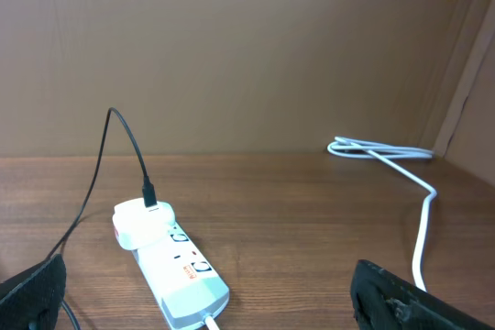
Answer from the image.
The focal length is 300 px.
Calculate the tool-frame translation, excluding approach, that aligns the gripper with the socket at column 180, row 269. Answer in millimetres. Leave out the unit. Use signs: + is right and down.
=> (-31, 159)
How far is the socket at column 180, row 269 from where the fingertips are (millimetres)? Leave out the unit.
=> 231
